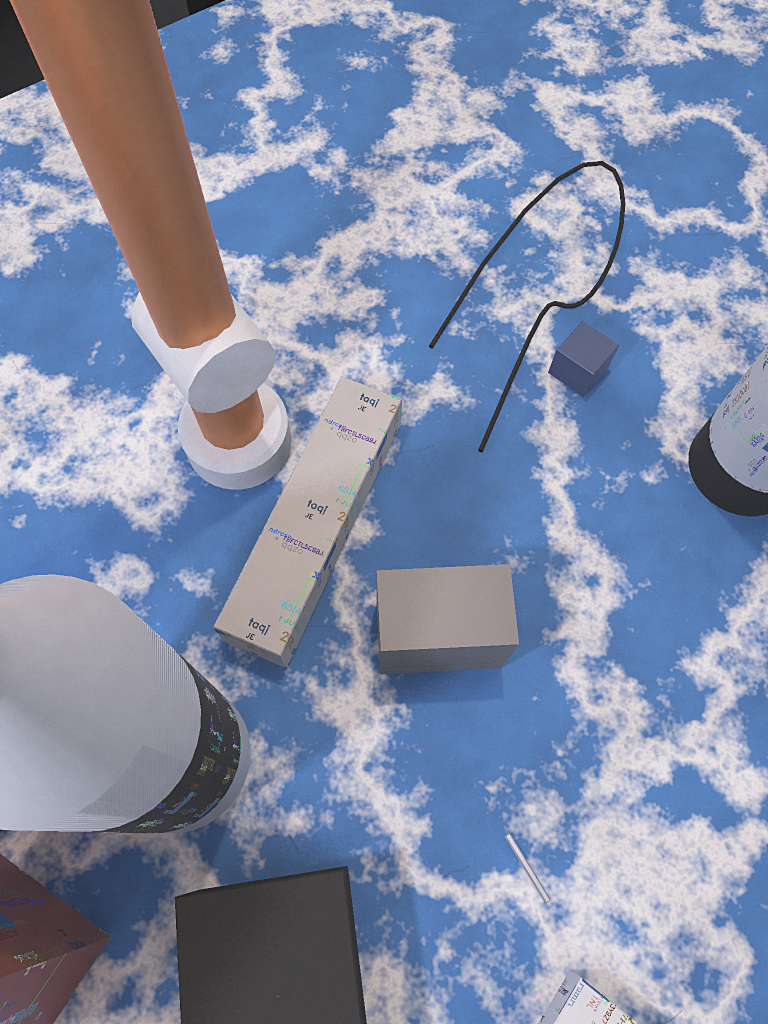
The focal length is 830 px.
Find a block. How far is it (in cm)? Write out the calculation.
Position in the image: (445, 618)
Opposite edges: (378, 622), (515, 615)
Span in pixels = sqrt((515 - 378)**2 + (622 - 615)**2) = 137 px
Actual span ~ 7.8 cm
Depth = focal length * actual span / span in pixels = 830 * 7.8 / 137 = 47.3 cm
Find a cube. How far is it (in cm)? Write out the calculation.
Position in the image: (582, 358)
Opposite edges: (565, 383), (599, 333)
Span in pixels = sqrt((599 - 565)**2 + (383 - 333)**2) = 60 px
Actual span ~ 4.2 cm
Depth = focal length * actual span / span in pixels = 830 * 4.2 / 60 = 58.1 cm
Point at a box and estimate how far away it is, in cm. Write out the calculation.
Position in the image: (310, 523)
Opposite edges: (248, 651), (371, 387)
Span in pixels = sqrt((371 - 248)**2 + (651 - 387)**2) = 291 px
Actual span ~ 19.1 cm
Depth = focal length * actual span / span in pixels = 830 * 19.1 / 291 = 54.5 cm
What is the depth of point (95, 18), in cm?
25.9
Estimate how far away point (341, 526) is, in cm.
52.0
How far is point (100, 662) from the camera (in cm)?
26.9
